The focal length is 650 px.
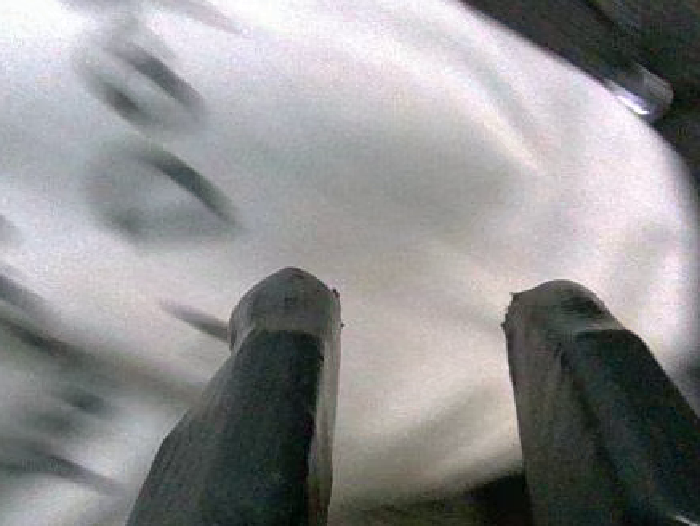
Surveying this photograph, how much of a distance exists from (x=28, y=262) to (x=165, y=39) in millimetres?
45

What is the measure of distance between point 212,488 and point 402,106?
0.090 meters

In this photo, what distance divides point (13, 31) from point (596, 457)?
0.107 m

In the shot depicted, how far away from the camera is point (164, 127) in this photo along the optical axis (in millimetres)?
117

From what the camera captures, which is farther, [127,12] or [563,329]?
[127,12]

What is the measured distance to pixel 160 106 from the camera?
0.381 ft

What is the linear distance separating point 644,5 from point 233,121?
6.27 inches

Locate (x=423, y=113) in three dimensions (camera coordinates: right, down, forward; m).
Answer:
(0.015, -0.030, 0.132)

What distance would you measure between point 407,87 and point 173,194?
5.0cm

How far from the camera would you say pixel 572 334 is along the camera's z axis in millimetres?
78

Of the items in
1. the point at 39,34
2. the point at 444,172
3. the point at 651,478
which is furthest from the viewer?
the point at 444,172

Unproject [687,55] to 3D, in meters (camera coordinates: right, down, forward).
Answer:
(0.104, -0.064, 0.198)

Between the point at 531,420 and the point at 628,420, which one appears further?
the point at 531,420

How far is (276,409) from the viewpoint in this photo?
66 millimetres

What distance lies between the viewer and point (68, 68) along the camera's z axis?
0.361ft

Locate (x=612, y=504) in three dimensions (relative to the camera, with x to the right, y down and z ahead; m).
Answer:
(0.025, 0.023, 0.060)

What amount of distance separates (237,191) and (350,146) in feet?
0.077

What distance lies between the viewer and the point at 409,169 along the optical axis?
0.133 metres

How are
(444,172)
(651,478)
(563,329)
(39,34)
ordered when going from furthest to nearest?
1. (444,172)
2. (39,34)
3. (563,329)
4. (651,478)

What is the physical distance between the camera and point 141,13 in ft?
0.369

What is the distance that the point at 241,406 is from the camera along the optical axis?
6.6cm

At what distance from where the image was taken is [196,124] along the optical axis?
4.66 inches

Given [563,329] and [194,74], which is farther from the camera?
[194,74]
